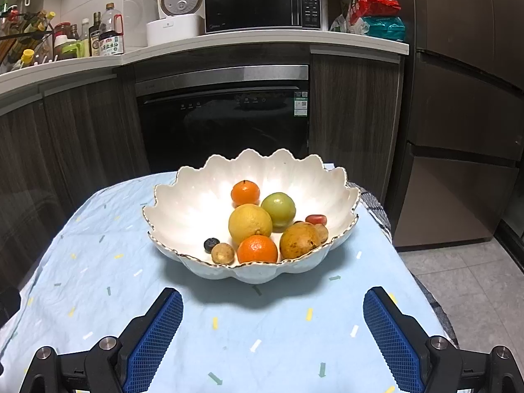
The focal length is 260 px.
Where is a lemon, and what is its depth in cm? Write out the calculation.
Pixel: (249, 219)
Edge pixels: (228, 227), (270, 216)
Size in pixels = sqrt((270 - 228)**2 + (227 - 216)**2) = 43 px
True size ~ 5.2 cm
Depth = focal length * true size / size in pixels = 260 * 5.2 / 43 = 31.4 cm
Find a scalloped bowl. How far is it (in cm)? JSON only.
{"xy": [191, 209], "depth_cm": 38.6}
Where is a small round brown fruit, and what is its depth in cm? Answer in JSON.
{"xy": [222, 252], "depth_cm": 29.1}
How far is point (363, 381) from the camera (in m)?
0.179
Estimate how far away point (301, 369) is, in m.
0.197
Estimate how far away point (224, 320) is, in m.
0.245
